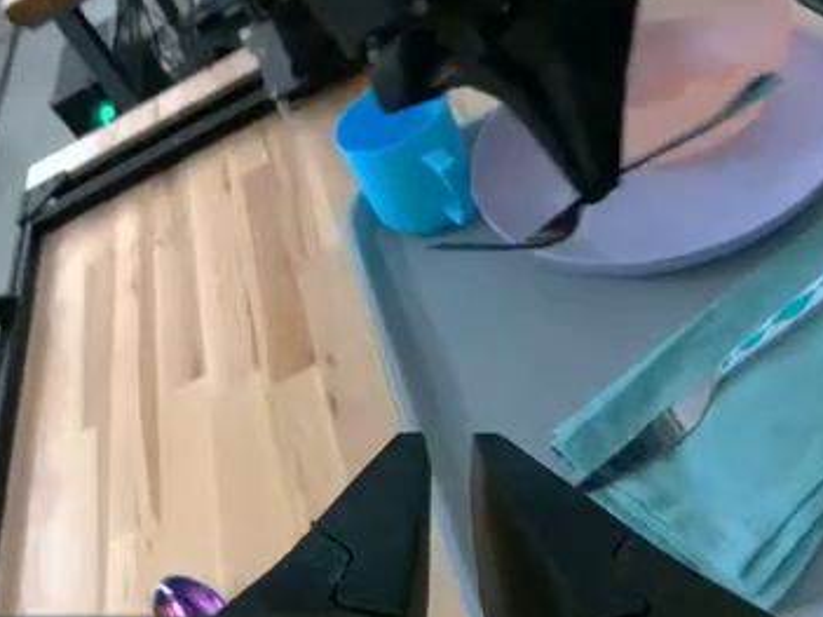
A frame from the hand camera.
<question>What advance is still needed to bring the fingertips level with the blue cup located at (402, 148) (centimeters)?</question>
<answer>42.8 cm</answer>
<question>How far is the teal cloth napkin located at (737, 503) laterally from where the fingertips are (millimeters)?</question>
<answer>154 mm right</answer>
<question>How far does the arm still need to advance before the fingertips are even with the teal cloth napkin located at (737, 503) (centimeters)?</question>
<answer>21.6 cm</answer>
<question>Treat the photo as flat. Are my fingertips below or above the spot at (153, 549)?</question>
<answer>above</answer>
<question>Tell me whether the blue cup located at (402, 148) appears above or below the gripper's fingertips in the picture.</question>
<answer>above</answer>
